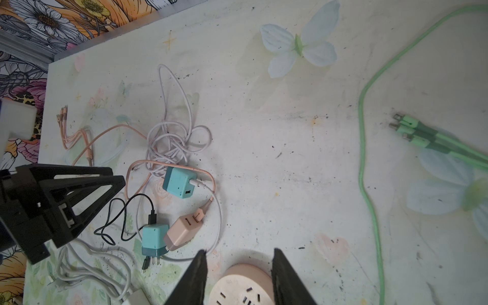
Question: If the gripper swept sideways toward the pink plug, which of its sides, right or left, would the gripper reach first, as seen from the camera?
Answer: right

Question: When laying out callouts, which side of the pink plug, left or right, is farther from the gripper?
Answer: left

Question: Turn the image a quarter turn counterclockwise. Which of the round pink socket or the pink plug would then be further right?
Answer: the round pink socket

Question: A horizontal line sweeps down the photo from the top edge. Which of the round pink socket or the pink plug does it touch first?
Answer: the pink plug

